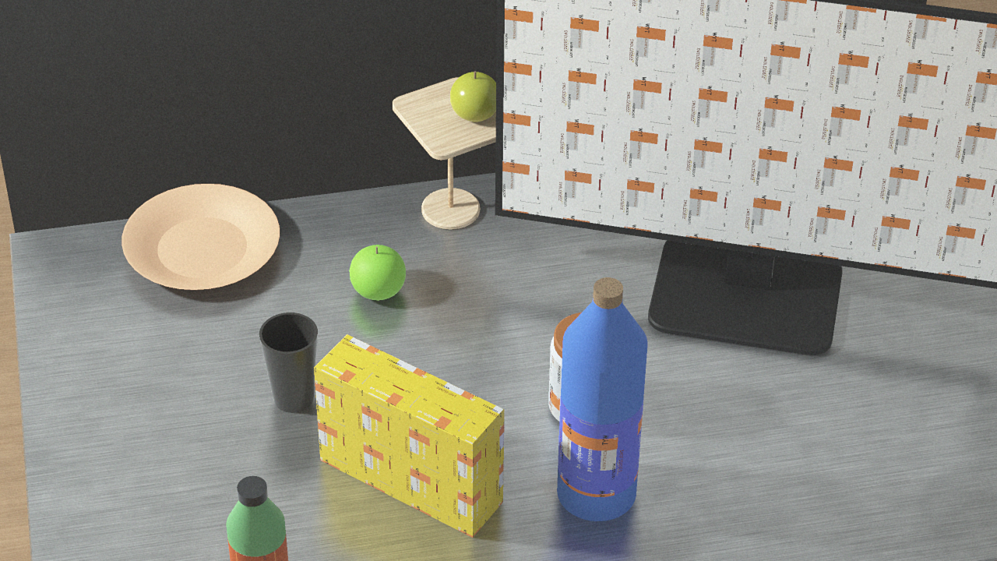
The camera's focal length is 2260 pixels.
The depth of the cup at (290,359) is 251 cm.
From the lens, the plate at (200,236) is about 279 cm away.
The range from the camera to the box at (410,435) is 240 cm.
Along the viewing axis, the spot at (57,93) lies beyond the spot at (849,164) by 39 cm.
Along the camera's viewing axis, the monitor at (755,147) is 256 cm out.
Measured from the camera, the spot at (819,248) is 264 cm away.
